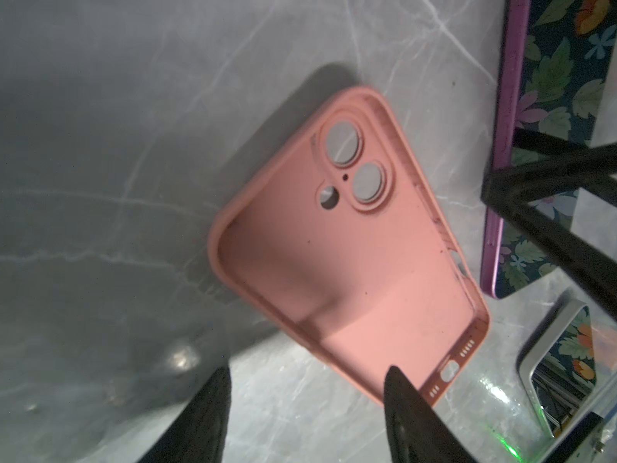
> On screen, must the pink phone case at (513, 70) move down or up to reach the salmon-pink phone case at (351, 272)?
down
> In relation to the pink phone case at (513, 70), is the salmon-pink phone case at (351, 272) right or left in the image?
left
